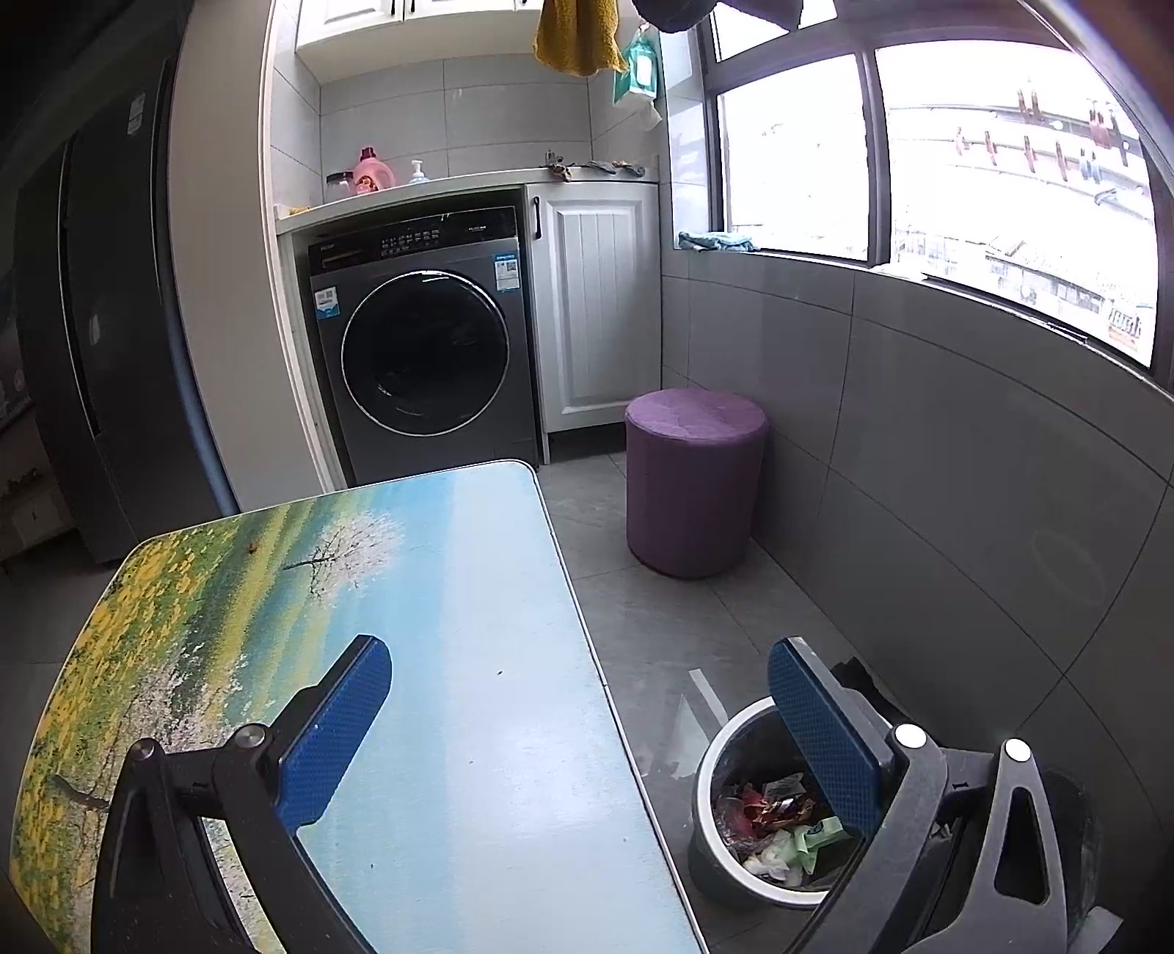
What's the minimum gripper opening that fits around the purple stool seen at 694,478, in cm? The real-world width of the purple stool seen at 694,478 is close to 28.8 cm.
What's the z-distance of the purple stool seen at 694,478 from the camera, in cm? Looking through the camera, the purple stool seen at 694,478 is about 85.4 cm away.
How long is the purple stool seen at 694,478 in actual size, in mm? The longest visible dimension of the purple stool seen at 694,478 is 439 mm.
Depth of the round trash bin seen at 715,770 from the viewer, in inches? The depth of the round trash bin seen at 715,770 is 14.9 in.
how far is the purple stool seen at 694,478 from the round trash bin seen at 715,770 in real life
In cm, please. The real-world distance between the round trash bin seen at 715,770 and the purple stool seen at 694,478 is approximately 58.0 cm.
